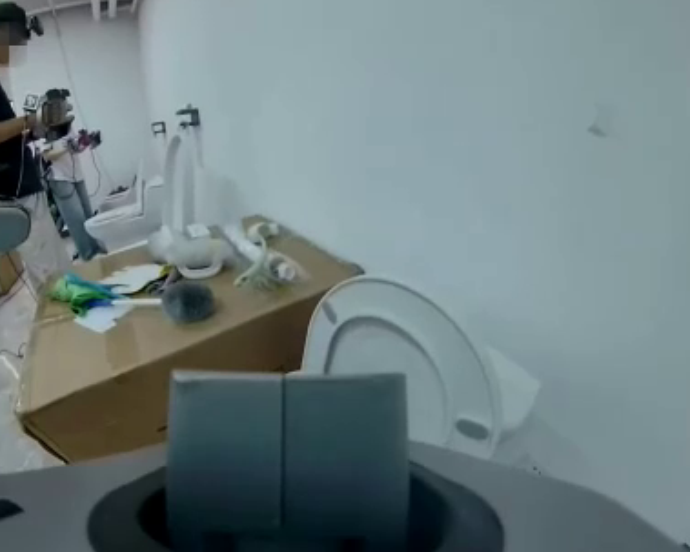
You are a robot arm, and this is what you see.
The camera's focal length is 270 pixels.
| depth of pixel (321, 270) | 706 millimetres |
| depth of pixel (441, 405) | 327 millimetres |
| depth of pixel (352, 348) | 447 millimetres |
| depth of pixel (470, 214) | 471 millimetres |
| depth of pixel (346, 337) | 447 millimetres |
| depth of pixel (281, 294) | 613 millimetres |
